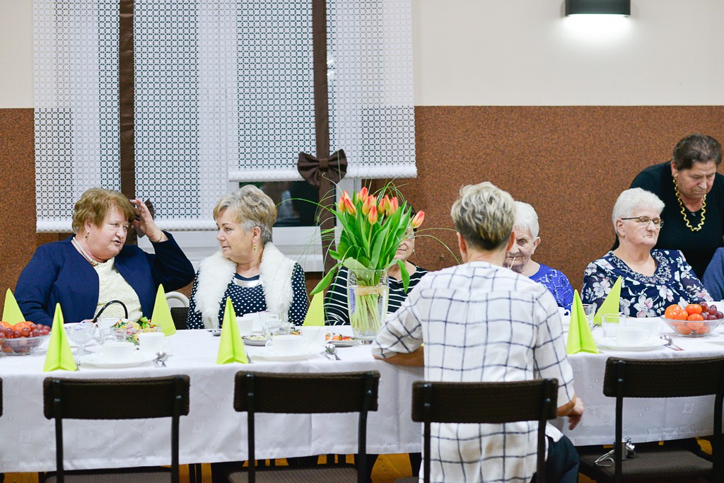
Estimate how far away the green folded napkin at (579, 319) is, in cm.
464.2
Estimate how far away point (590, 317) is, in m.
5.10
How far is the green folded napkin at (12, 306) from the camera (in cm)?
529.1
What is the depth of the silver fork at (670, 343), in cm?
484.6
